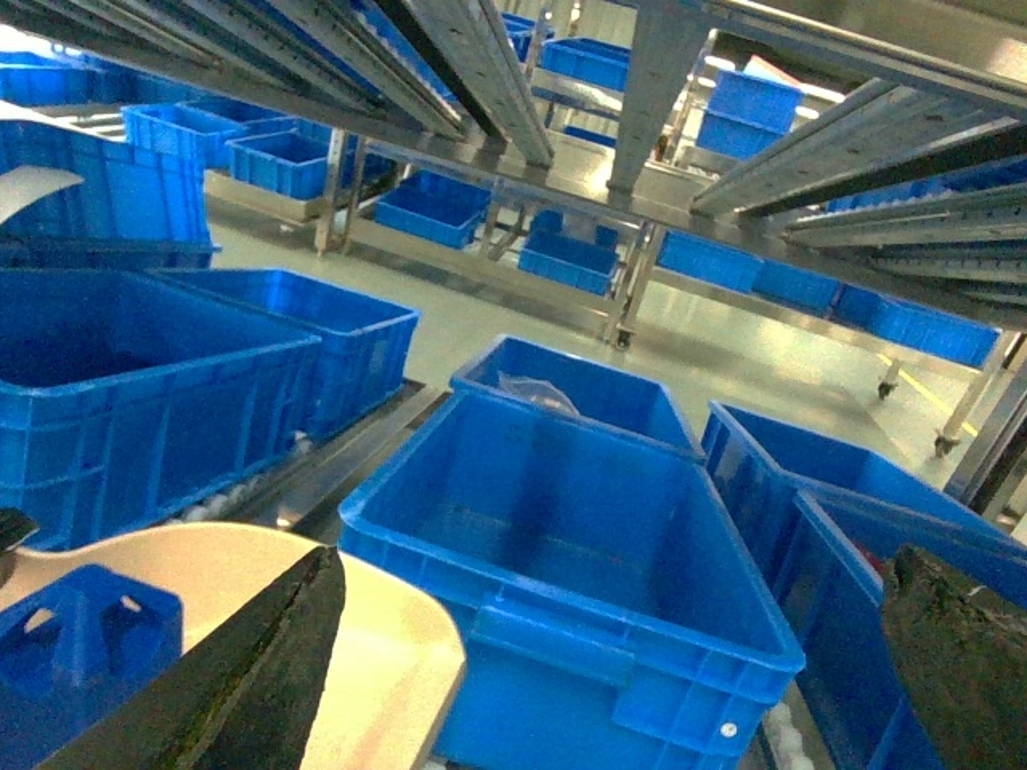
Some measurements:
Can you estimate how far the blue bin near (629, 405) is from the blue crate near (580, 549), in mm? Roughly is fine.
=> 436
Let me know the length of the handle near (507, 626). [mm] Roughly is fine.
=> 101
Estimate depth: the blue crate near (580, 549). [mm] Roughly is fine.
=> 827
